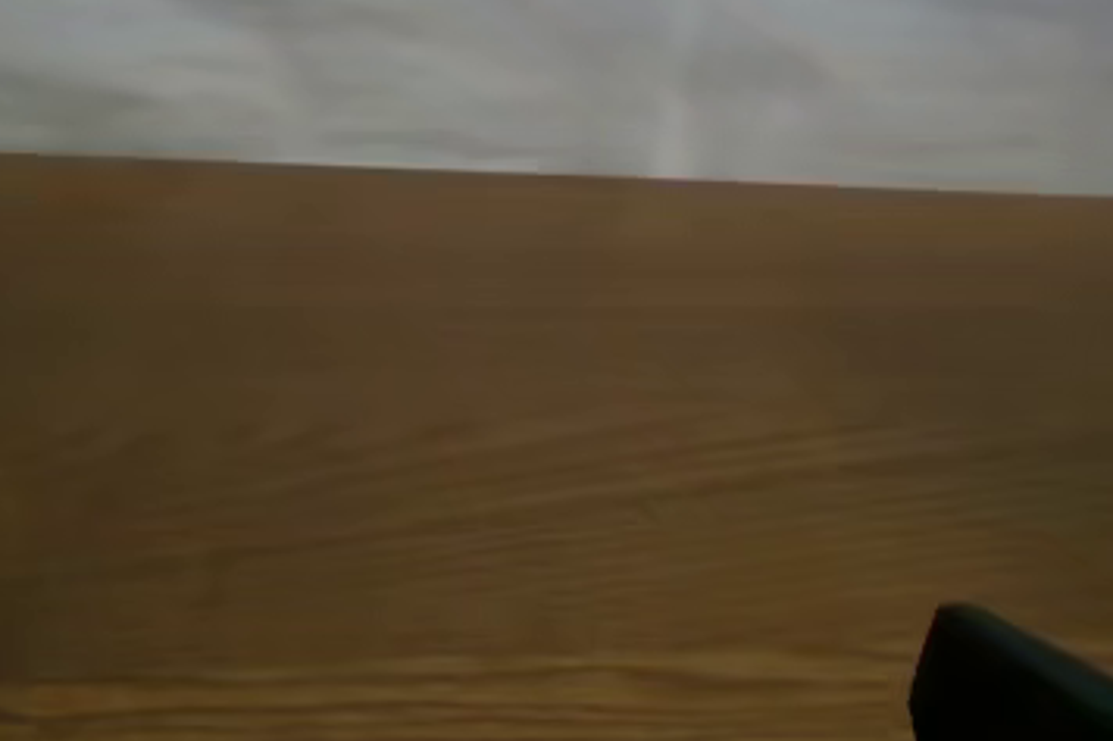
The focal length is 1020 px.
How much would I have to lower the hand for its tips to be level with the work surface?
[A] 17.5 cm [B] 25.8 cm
A
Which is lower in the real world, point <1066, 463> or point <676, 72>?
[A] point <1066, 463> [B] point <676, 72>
A
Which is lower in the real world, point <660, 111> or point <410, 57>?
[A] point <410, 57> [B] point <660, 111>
B
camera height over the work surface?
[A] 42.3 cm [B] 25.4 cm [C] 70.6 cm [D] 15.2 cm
B
